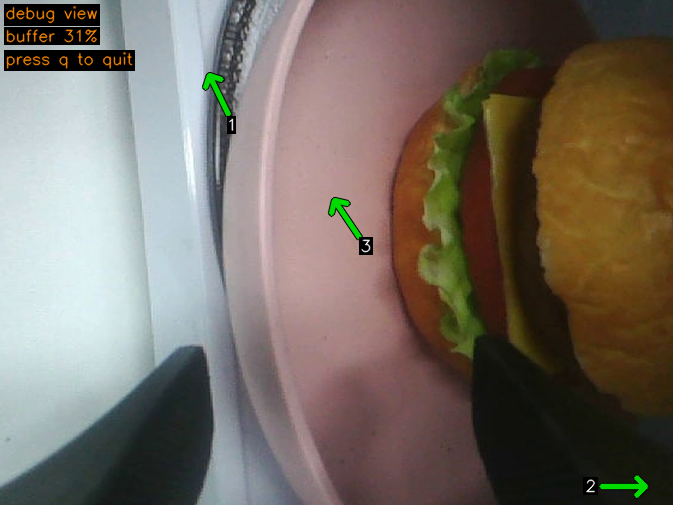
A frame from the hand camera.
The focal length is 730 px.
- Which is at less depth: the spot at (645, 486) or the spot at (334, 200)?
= spot at (645, 486)
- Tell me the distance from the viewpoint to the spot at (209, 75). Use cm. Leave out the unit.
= 15.6
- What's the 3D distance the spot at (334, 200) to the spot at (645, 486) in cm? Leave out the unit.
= 11.5
